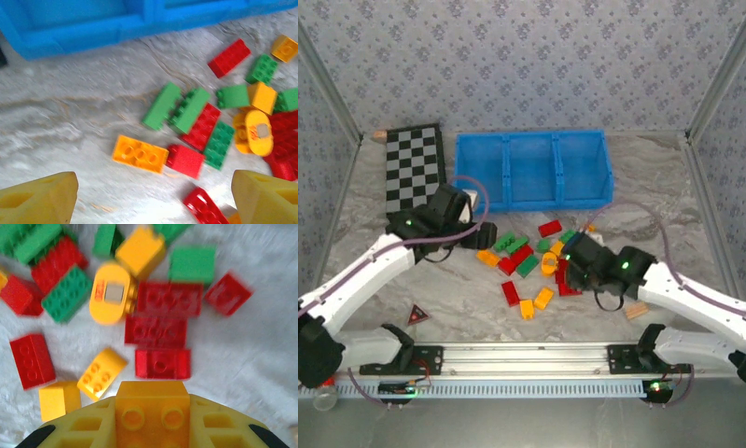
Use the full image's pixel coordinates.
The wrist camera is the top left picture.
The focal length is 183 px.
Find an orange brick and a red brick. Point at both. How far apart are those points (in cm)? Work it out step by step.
Orange brick: at (139, 154), depth ~ 22.7 cm
Red brick: at (185, 160), depth ~ 22.7 cm
Offset in the image plane ~ 5.8 cm
Depth offset = 22.7 - 22.7 = 0.0 cm
Straight-line distance = sqrt(offset in the image plane**2 + depth offset**2) = sqrt(5.8**2 + 0.0**2) = 5.8 cm
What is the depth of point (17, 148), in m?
0.217
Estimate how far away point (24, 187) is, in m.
0.073
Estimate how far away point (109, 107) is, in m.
0.247
